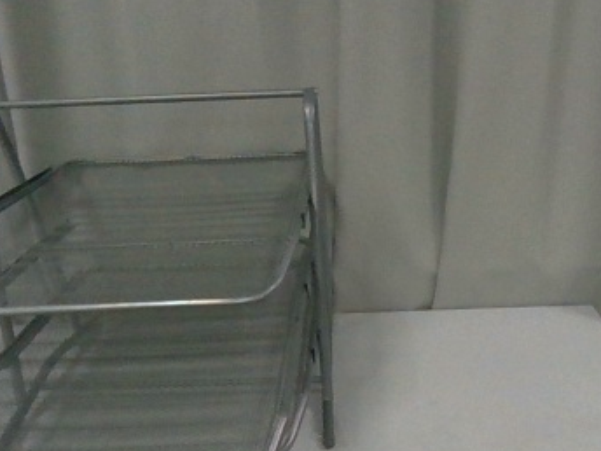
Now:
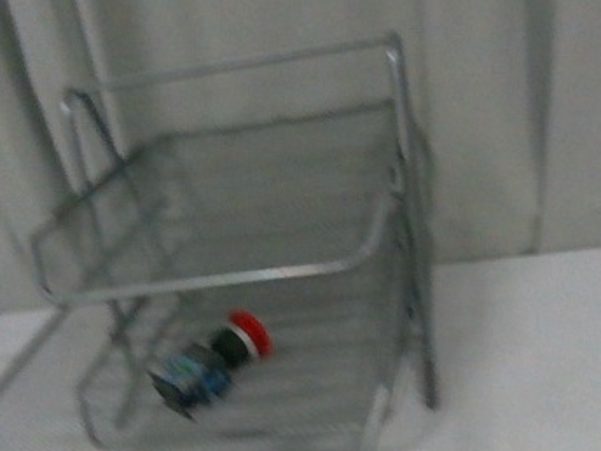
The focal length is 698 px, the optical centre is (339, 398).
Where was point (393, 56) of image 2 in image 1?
[309, 109]
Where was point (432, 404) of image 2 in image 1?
[327, 444]
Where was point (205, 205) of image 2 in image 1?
[110, 234]
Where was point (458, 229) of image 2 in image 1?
[360, 280]
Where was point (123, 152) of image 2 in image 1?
[28, 173]
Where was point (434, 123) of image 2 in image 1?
[342, 177]
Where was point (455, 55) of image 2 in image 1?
[365, 115]
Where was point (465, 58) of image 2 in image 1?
[375, 120]
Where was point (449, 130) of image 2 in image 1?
[357, 185]
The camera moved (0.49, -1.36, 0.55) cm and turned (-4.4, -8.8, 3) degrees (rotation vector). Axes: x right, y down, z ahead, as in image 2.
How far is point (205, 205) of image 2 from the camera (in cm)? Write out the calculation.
In image 1: (110, 234)
Lens distortion: small
With the camera's turn undone = (110, 234) rotated by (4.4, 8.8, -3) degrees = (211, 193)
Parallax in y = 193 − 205 = -12 px
Pixels from centre = 193 − 398 = -205 px
Depth = (focal length × move down − pixels from centre × move ahead) / parallax = (698 × (-1.36) − (-205) × 0.55) / (-12) = (-949.28 − (-112.75)) / (-12) = -836.53 / (-12) = 69.7 cm
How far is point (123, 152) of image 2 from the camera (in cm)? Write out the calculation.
In image 1: (28, 173)
Lens distortion: small
With the camera's turn undone = (28, 173) rotated by (4.4, 8.8, -3) degrees = (131, 140)
Parallax in y = 140 − 152 = -12 px
Pixels from centre = 140 − 398 = -258 px
Depth = (focal length × move down − pixels from centre × move ahead) / parallax = (698 × (-1.36) − (-258) × 0.55) / (-12) = (-949.28 − (-141.9)) / (-12) = -807.38 / (-12) = 67.3 cm
